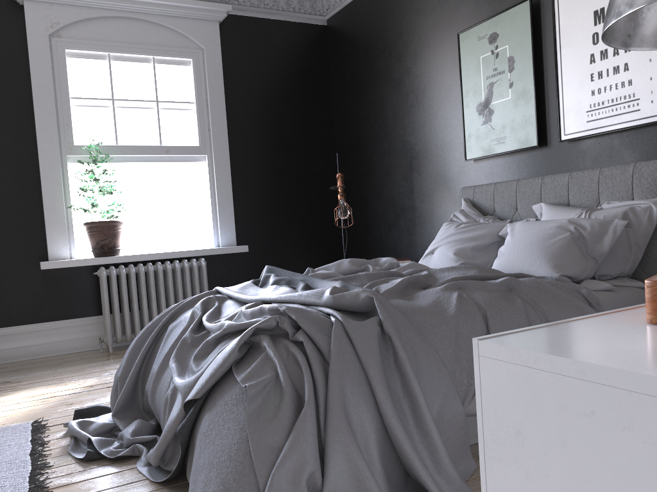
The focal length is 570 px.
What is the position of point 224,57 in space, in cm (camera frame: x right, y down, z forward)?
(-114, -220, 624)

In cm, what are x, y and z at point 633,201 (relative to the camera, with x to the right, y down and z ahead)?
(181, -33, 337)

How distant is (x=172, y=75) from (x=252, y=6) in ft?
4.23

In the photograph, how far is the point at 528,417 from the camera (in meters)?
0.64

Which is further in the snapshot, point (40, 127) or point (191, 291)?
point (191, 291)

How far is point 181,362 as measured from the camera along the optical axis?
8.67 ft

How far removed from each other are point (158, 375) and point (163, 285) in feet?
9.14

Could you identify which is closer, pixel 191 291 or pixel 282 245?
pixel 191 291

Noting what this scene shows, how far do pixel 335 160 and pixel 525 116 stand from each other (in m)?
3.00

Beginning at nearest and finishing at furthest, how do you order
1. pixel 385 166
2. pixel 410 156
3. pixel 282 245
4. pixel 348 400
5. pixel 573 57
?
pixel 348 400 < pixel 573 57 < pixel 410 156 < pixel 385 166 < pixel 282 245

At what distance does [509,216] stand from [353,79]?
2.92 meters

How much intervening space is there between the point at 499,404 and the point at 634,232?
3124 millimetres

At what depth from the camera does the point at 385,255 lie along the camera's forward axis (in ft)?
20.2

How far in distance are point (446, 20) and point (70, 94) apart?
358 cm

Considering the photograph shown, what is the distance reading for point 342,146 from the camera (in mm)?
6757

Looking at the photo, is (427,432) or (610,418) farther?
(427,432)

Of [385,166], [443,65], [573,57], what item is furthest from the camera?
[385,166]

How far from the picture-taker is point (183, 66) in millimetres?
5948

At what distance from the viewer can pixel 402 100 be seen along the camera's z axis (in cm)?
564

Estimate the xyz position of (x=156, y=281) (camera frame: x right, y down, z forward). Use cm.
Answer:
(-174, 24, 573)

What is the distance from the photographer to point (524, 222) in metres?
3.66

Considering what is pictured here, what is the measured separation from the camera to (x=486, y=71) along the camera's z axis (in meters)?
4.54

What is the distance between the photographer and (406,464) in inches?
78.2
